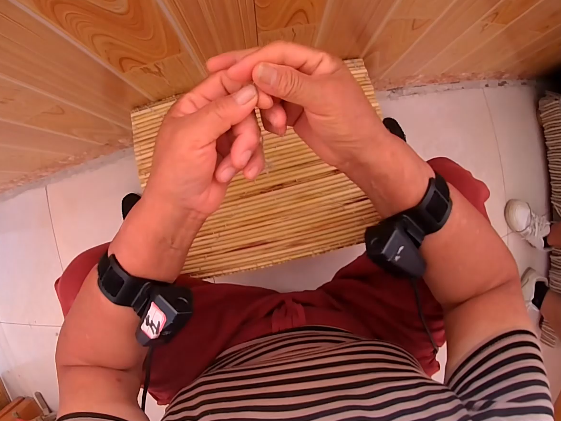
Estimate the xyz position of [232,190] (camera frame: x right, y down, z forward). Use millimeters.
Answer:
(-78, -32, 476)

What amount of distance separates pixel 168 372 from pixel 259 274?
1.334 ft

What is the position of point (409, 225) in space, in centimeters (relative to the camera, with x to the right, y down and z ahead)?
(11.4, 1.3, 23.8)

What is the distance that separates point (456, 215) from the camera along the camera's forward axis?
234mm

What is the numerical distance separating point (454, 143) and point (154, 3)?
34.29 inches

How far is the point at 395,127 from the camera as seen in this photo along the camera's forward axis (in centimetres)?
72.5

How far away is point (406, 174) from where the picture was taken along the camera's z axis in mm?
218

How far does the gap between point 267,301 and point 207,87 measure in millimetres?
343

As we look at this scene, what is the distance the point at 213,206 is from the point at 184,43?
0.226 m

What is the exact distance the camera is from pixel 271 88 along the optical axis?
0.603 ft

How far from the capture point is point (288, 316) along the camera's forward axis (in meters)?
0.409

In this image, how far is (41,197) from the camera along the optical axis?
2.362ft

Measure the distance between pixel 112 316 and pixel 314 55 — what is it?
276mm

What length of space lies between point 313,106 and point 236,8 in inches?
7.12

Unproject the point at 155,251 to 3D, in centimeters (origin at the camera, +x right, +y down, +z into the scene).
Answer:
(-9.7, 3.4, 21.5)

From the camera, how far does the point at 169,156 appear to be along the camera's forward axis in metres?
0.184

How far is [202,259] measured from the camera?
0.488m

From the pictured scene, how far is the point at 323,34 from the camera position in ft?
1.228
